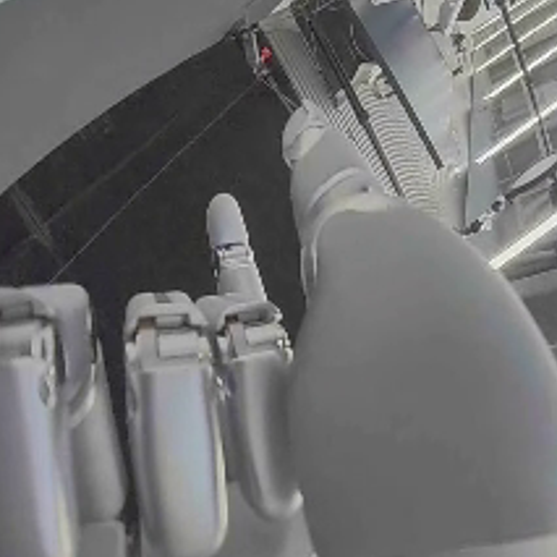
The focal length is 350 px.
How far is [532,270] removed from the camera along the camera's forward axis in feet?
9.58

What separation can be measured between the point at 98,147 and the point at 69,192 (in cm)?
12.2

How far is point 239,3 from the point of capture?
554 mm

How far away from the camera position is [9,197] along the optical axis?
63.1 centimetres

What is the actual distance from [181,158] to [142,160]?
10.4 cm

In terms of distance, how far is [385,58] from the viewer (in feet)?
2.06

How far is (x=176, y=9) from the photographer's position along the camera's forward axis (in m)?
0.38

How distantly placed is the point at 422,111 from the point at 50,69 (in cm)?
68.0

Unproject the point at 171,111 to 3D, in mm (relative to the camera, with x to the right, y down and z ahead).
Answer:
(-305, -367, 920)

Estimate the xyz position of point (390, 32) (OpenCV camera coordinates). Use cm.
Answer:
(24.0, -43.7, 67.6)

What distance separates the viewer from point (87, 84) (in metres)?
0.36

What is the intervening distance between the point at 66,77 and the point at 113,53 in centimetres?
7.1

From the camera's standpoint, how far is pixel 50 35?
0.742 feet

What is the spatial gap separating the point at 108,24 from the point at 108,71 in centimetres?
10.6

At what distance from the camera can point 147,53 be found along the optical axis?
439mm

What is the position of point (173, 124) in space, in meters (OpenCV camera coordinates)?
(-0.292, -0.333, 0.912)

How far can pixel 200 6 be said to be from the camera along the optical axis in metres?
0.43
